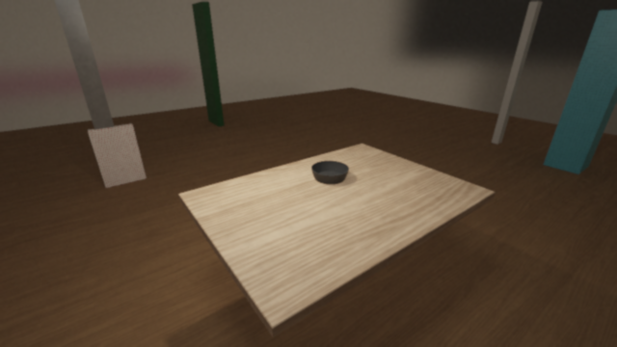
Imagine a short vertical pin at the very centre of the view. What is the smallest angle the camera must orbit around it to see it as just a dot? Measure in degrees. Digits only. 65
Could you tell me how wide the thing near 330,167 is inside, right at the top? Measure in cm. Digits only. 13.8
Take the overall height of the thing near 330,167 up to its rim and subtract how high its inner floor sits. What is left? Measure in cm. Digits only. 4.0
